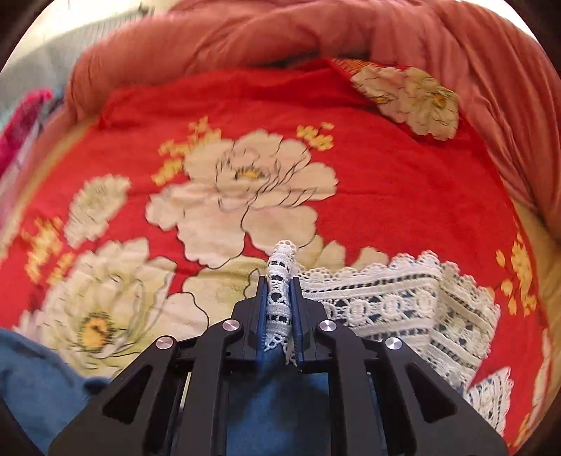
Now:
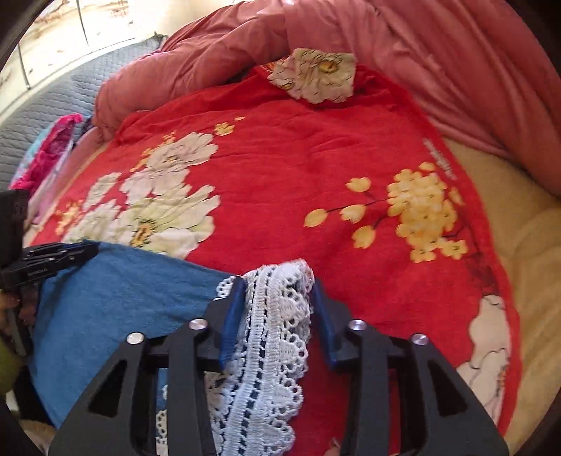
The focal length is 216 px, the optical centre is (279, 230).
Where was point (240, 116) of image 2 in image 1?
[328, 122]
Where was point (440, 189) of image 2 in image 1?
[527, 261]
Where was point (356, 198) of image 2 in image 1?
[502, 275]
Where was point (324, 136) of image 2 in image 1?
[456, 193]
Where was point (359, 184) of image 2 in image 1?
[499, 260]
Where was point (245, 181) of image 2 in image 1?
[418, 248]
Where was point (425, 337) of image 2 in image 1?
on the gripper
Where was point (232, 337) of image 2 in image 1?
on the gripper
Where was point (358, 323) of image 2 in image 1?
on the gripper
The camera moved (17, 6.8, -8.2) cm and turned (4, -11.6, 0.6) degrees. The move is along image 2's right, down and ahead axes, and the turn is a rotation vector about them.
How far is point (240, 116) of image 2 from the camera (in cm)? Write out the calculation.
Match in image 1: (328, 122)
Lens distortion: too large to triangulate
Estimated depth ≈ 32.0 cm
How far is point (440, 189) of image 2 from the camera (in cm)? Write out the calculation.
Match in image 1: (527, 261)
Lens distortion: too large to triangulate
Estimated depth ≈ 13.1 cm
